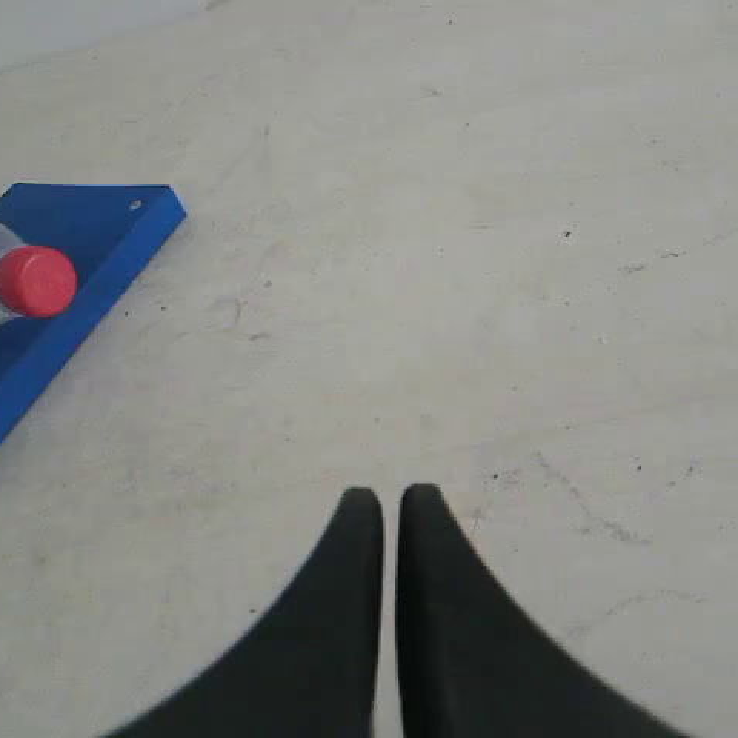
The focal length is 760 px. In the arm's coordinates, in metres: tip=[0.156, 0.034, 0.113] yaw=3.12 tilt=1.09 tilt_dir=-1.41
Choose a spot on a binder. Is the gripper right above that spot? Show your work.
Binder: pixel (19, 362)
Going straight down, the gripper lands: below the picture
Error right in the picture: about -0.224 m
Error up in the picture: about 0.175 m
Picture right, in the arm's axes = (cos(yaw), sin(yaw)) = (cos(3.12), sin(3.12)) = (-1.000, 0.022)
Picture up, in the arm's axes = (-sin(yaw), cos(yaw)) = (-0.022, -1.000)
Move = error right * picture right + error up * picture up = -0.224 * (-1.000, 0.022) + 0.175 * (-0.022, -1.000) = (0.220, -0.180) m
New position = tip + move = (0.156, 0.034) + (0.220, -0.180) = (0.376, -0.146) m
Distance to move = sqrt(0.220^2 + (-0.180)^2) = 0.284 m
Lined up (within 0.02 m)? 0.284 >= 0.02, so no
